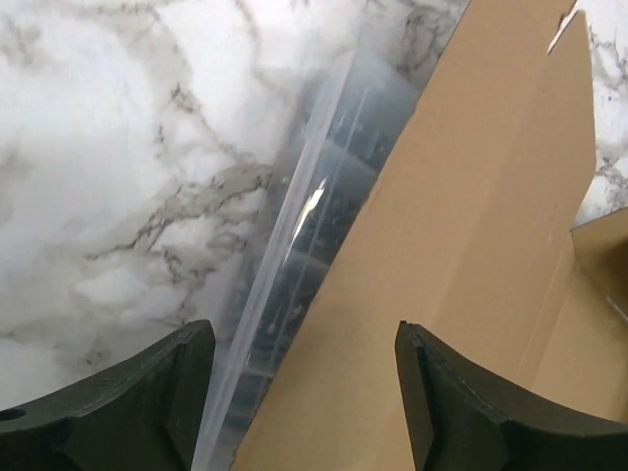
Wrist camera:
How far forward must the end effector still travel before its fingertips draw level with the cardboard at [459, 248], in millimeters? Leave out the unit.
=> 73
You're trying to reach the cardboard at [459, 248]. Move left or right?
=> right
